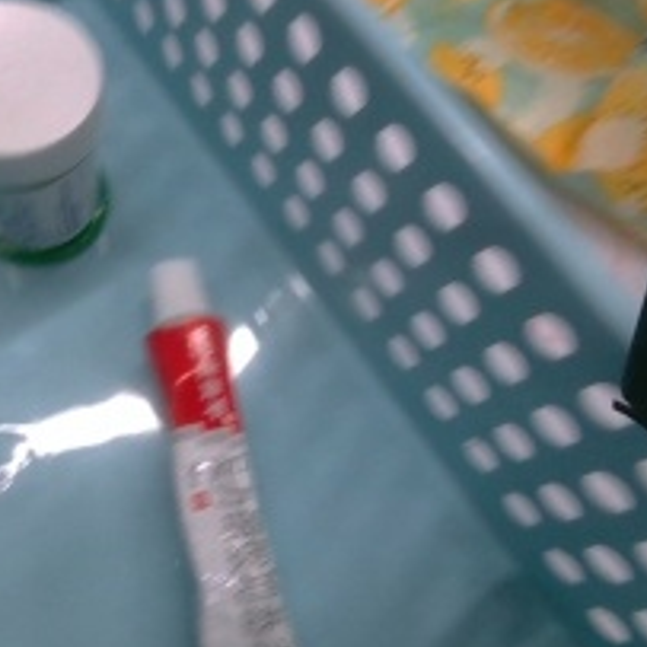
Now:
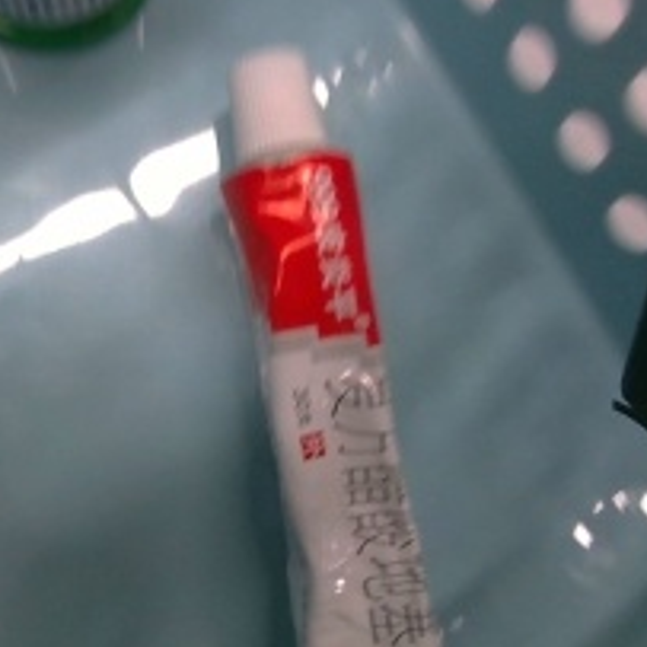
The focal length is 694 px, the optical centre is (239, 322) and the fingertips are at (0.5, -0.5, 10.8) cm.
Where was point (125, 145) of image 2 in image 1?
[87, 322]
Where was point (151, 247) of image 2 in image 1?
[101, 387]
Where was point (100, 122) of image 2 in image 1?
[69, 308]
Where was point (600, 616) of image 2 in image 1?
[430, 636]
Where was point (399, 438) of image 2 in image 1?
[261, 499]
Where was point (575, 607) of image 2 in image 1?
[410, 629]
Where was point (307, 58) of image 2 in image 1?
[199, 265]
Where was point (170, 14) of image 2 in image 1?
[117, 242]
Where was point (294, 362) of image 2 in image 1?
[187, 447]
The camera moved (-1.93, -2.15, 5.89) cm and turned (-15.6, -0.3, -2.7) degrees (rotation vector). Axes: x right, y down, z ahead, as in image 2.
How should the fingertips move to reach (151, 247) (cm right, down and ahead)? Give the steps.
Match in image 1: (101, 387)
Lens distortion: small
Without the rotation = (101, 387) rotated by (15.6, 0.3, 2.7) degrees = (105, 190)
Disparity in y = 190 − 247 = -57 px
Pixels from centre = 190 − 322 = -132 px
Depth = (focal length × move down − pixels from centre × move ahead) / disparity = (694 × (-2.15) − (-132) × 5.89) / (-57) = (-1492.1 − (-777.48)) / (-57) = -714.62 / (-57) = 12.5 cm
Right of the camera = (x − centre x) × depth / focal length = (151 − 239) × 12.5 / 694 = -1.6 cm
Down from the camera = (y − centre y) × depth / focal length = (247 − 322) × 12.5 / 694 = -1.4 cm
Offset = (right, down, depth) − fingertips = (-1.6, -1.4, 12.5) − (0.5, -0.5, 10.8) = (-2.1, -0.9, 1.7) cm
Between the fingers? no
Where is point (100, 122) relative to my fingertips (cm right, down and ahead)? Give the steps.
Match in image 1: (69, 308)
Lens distortion: small
Without the rotation = (69, 308) rotated by (15.6, 0.3, 2.7) degrees = (71, 105)
Disparity in x = 71 − 100 = -29 px
Pixels from centre = 71 − 239 = -168 px
Depth = (focal length × move right − pixels from centre × move ahead) / disparity = (694 × (-1.93) − (-168) × 5.89) / (-29) = (-1339.42 − (-989.52)) / (-29) = -349.9 / (-29) = 12.1 cm
Right of the camera = (x − centre x) × depth / focal length = (100 − 239) × 12.1 / 694 = -2.4 cm
Down from the camera = (y − centre y) × depth / focal length = (122 − 322) × 12.1 / 694 = -3.5 cm
Offset = (right, down, depth) − fingertips = (-2.4, -3.5, 12.1) − (0.5, -0.5, 10.8) = (-2.9, -3.0, 1.3) cm
Between the fingers? no
